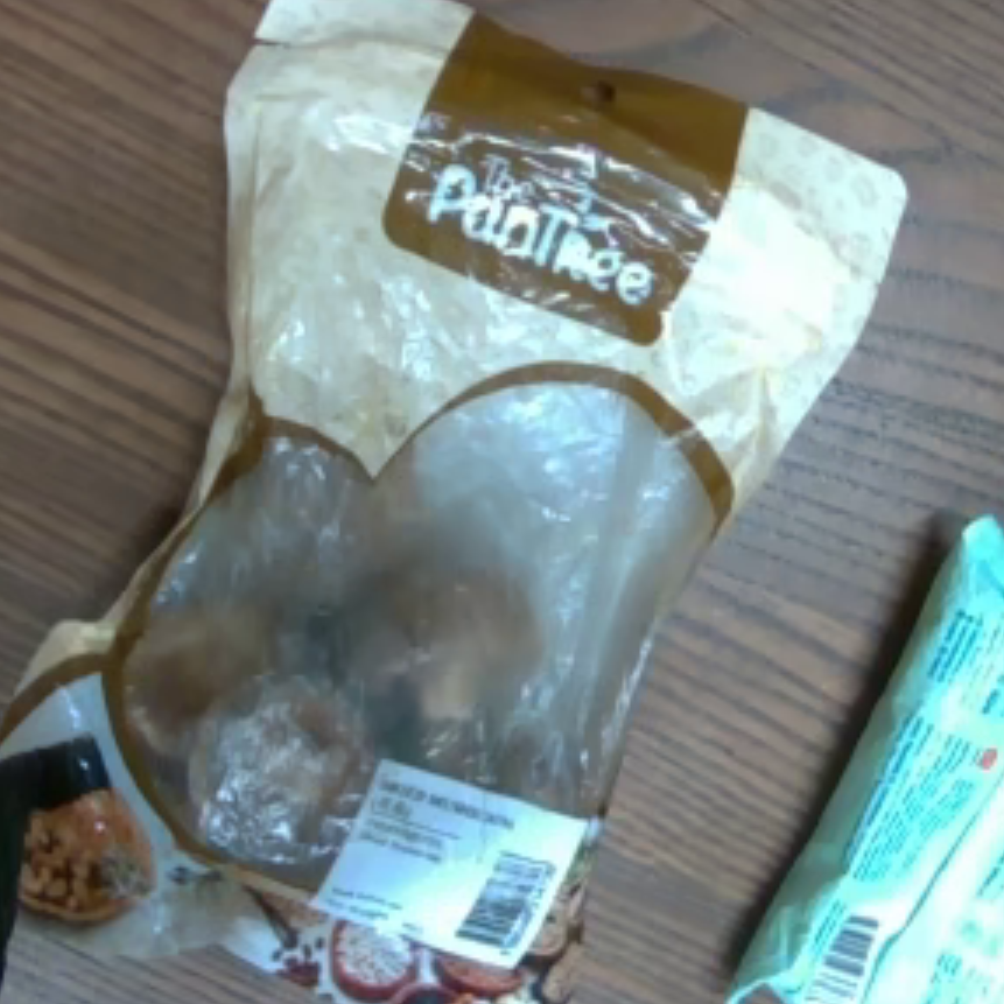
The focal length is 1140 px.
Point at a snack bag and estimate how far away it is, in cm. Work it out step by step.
Position in the image: (561, 253)
Opposite edges: (275, 971), (596, 71)
Size in the image = sqrt((596 - 275)**2 + (971 - 71)**2) = 956 px
Physical size ~ 20.8 cm
Depth = focal length * physical size / size in the image = 1140 * 20.8 / 956 = 24.8 cm
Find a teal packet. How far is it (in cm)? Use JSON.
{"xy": [928, 939], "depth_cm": 26.3}
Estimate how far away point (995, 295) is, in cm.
28.2
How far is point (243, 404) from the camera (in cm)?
23.5
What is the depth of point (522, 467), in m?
0.249
